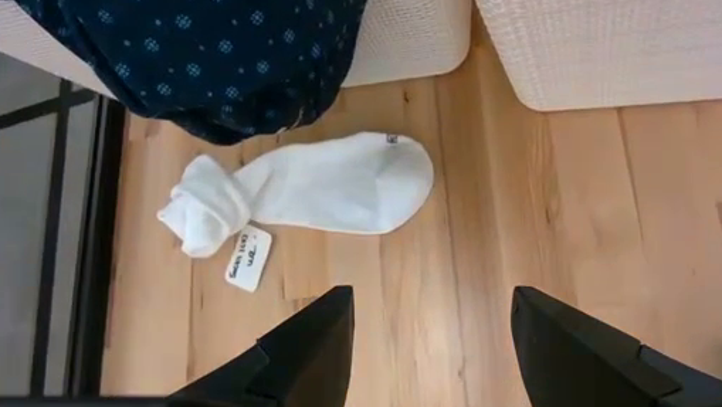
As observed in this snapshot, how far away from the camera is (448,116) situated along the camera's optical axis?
13.66 inches

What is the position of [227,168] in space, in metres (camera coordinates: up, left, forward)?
(0.031, 0.119, 0.424)

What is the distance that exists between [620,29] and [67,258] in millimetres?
483

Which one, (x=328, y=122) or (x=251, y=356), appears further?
(x=328, y=122)

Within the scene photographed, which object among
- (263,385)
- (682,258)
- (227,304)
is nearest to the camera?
(263,385)

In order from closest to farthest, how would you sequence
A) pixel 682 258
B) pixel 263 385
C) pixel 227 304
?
pixel 263 385 → pixel 682 258 → pixel 227 304

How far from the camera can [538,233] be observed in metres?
0.297

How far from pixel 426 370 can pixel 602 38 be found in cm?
22.3

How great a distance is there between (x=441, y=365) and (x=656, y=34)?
0.736 ft

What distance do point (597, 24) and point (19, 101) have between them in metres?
2.533

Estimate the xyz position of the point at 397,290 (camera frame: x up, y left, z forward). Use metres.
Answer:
(-0.062, -0.027, 0.327)

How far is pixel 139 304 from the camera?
0.418 meters

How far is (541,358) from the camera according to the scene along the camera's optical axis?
0.279 ft

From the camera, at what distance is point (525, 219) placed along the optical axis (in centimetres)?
30.3

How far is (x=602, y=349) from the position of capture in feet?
0.223

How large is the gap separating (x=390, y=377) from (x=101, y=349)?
0.274 meters

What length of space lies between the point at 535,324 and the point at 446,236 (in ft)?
0.779

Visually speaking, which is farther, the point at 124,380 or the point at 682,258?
the point at 124,380

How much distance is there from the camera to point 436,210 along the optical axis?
33.1 cm

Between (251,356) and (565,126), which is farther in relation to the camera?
(565,126)

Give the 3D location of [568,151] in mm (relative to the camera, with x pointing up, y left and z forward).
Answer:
(36, -140, 303)

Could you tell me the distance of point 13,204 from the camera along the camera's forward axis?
6.444 ft

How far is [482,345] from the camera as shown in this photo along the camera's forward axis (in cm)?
29.2
